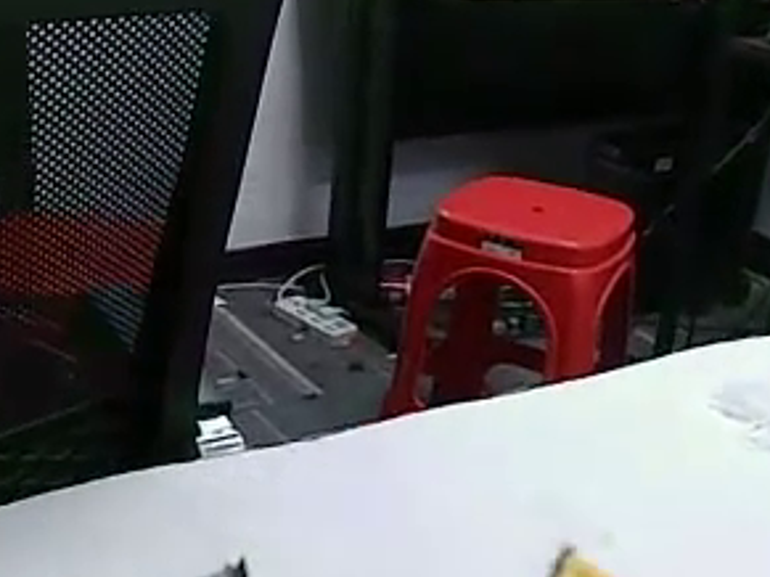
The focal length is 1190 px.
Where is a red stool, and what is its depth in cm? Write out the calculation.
Pixel: (514, 279)
Edge pixels: (408, 288), (629, 332)
Size in the image = √((629 - 408)² + (332 - 288)²) = 225 px
True size ≈ 37.6 cm
Depth = focal length × true size / size in the image = 1190 × 37.6 / 225 = 198.9 cm
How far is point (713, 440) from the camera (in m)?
0.519
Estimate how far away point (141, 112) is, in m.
0.509
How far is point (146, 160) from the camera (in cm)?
53.5
